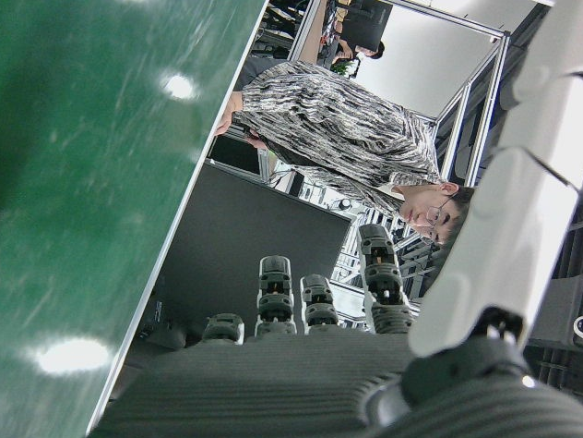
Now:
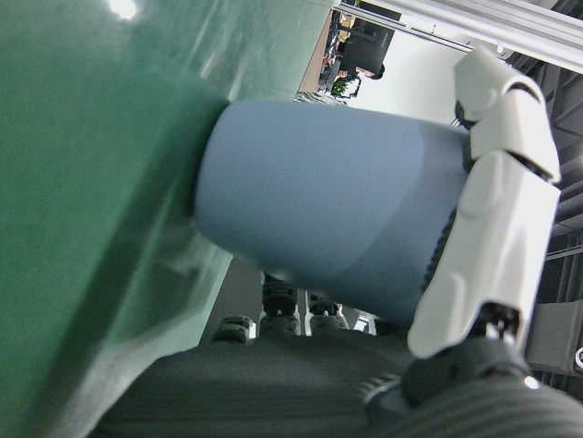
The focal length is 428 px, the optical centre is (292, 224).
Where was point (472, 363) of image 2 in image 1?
on the gripper
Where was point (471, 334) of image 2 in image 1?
on the gripper
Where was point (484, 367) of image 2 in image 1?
on the gripper
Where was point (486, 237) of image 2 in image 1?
moved
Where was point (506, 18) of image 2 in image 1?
out of view
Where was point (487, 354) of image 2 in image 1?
on the gripper
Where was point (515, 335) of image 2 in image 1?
on the gripper
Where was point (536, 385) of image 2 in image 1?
on the gripper
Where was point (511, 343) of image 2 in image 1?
on the gripper
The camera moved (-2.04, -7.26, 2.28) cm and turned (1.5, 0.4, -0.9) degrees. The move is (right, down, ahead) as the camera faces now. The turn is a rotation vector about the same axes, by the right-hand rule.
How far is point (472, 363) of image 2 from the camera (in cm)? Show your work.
In image 1: it moves with the camera, so can't triangulate
Estimated depth: about 6.8 cm
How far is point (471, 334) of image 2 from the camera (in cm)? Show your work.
In image 1: it moves with the camera, so can't triangulate
Estimated depth: about 7.2 cm
